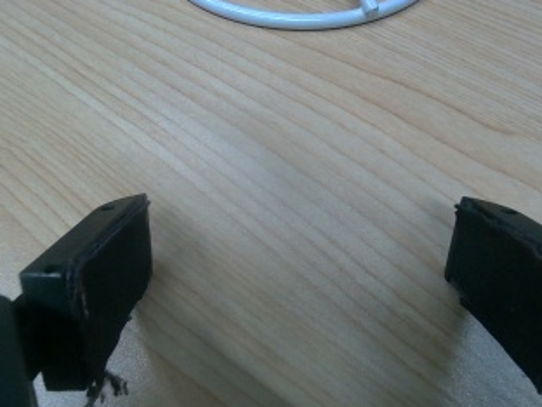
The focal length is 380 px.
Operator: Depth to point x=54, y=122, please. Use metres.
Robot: 0.123 metres
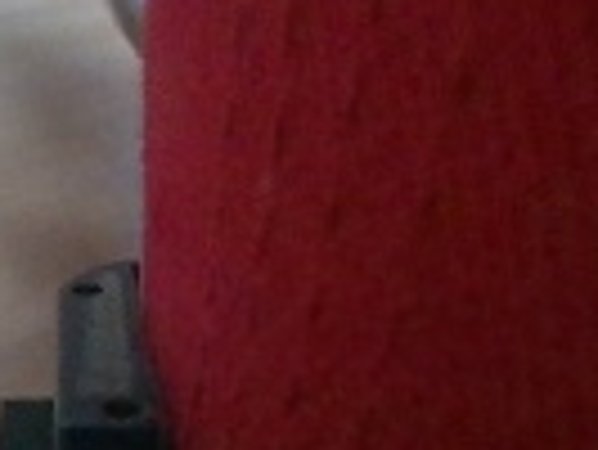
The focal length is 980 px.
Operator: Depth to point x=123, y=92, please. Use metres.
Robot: 0.197 metres
